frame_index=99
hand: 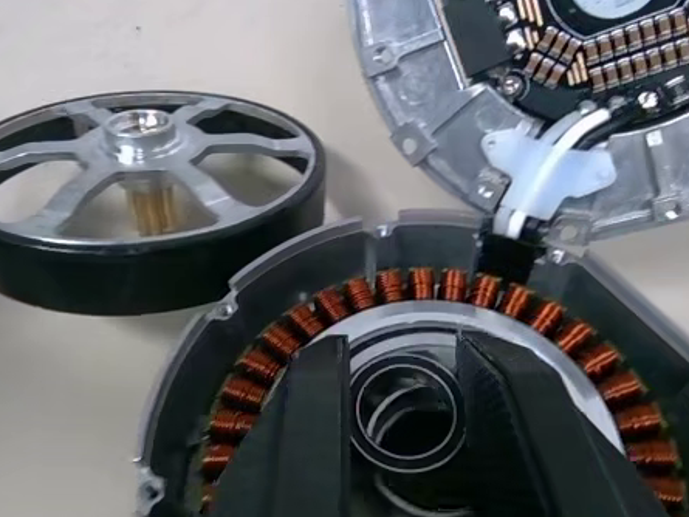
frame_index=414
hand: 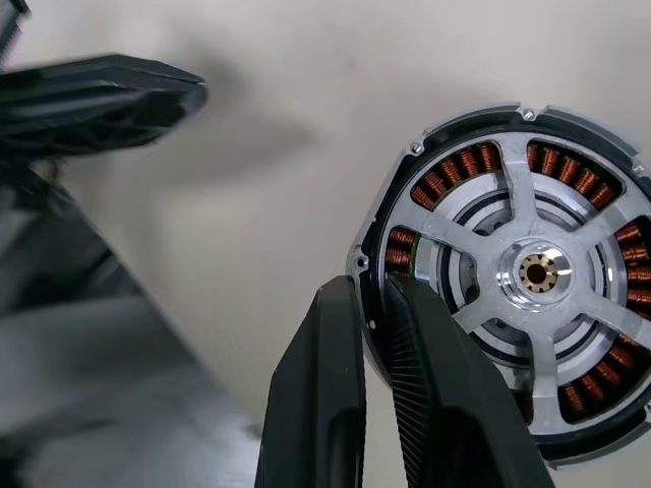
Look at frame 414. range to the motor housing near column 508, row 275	8.9 cm
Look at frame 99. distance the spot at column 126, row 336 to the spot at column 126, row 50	11.8 cm
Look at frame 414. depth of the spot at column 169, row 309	17.6 cm
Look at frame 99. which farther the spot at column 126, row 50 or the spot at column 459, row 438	the spot at column 126, row 50
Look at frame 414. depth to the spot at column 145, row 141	14.5 cm
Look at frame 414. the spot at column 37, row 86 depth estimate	12.4 cm
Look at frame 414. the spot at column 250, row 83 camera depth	20.1 cm
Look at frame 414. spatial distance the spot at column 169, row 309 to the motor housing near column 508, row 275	14.0 cm
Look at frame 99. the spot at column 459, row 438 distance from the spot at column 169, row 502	4.5 cm
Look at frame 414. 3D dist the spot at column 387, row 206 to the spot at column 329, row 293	3.1 cm
